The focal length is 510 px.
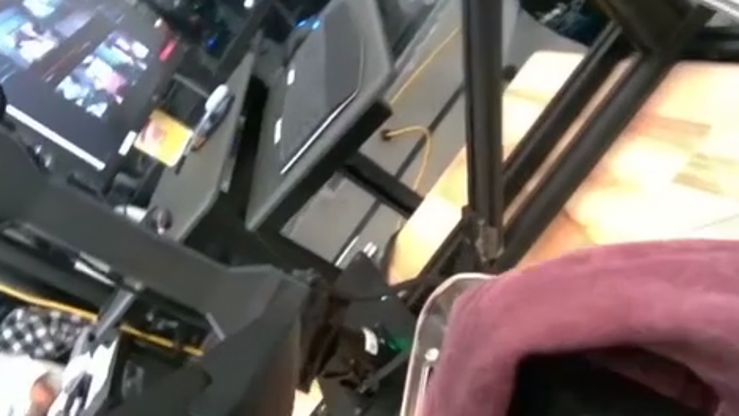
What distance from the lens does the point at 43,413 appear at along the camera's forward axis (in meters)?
2.427

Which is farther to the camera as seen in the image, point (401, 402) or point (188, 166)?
point (188, 166)

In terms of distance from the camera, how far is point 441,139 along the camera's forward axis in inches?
94.98

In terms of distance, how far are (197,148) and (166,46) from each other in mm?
425

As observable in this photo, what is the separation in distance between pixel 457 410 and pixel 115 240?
34.4cm

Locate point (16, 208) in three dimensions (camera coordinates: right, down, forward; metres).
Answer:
(-0.247, 0.000, 0.340)

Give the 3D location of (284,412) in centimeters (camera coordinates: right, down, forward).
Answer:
(-1.4, 3.4, 8.2)

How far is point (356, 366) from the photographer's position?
41.9 cm

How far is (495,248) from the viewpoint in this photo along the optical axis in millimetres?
413

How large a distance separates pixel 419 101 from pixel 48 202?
8.535ft

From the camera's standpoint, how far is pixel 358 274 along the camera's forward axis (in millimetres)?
541

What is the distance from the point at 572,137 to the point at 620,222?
85 mm

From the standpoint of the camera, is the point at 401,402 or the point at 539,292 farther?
the point at 401,402

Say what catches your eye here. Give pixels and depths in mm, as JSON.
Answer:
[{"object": "hat", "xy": [648, 314], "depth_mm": 69}]

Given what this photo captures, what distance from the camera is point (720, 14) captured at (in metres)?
0.389

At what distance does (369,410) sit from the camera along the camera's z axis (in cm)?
43.9

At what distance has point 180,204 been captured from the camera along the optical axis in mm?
997

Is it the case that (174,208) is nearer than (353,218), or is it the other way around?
(174,208)
